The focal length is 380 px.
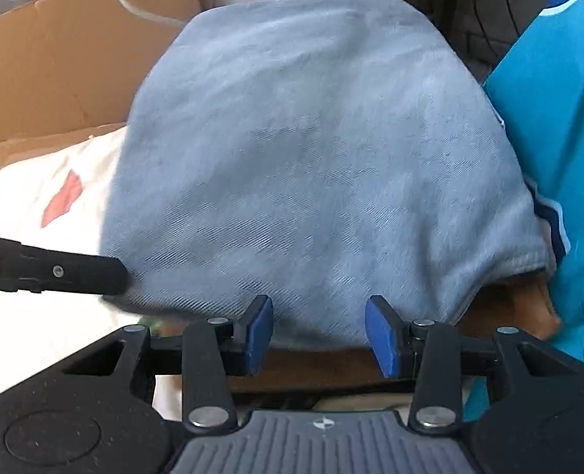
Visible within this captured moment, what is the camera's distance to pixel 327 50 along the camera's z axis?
25.9 cm

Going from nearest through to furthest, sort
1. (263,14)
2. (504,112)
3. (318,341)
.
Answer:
1. (318,341)
2. (504,112)
3. (263,14)

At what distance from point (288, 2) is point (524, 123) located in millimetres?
218

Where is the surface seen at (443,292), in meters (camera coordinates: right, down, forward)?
(0.064, 0.024, 0.156)

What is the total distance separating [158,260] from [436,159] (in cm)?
15.3

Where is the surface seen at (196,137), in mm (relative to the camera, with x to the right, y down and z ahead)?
(-56, -57, 215)

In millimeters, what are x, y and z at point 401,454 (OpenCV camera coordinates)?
(15, 32, 48)

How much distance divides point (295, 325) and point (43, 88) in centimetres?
51.3

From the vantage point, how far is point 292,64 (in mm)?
247

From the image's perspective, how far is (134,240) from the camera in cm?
17.8

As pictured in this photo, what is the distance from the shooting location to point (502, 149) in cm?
20.3

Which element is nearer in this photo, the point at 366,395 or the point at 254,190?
the point at 254,190

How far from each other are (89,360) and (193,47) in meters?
0.27

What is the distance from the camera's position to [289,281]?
0.16 meters

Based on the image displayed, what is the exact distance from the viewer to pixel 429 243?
0.560 feet

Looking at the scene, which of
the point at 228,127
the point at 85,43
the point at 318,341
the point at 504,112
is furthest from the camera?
the point at 85,43

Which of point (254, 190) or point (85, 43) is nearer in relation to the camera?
point (254, 190)

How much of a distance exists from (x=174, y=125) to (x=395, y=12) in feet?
0.71

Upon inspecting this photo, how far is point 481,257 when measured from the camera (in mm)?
164

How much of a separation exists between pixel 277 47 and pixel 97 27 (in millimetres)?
262

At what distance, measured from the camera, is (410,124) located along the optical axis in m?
0.22

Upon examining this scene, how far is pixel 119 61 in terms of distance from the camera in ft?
1.31

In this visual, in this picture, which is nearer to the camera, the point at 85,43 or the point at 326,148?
the point at 326,148
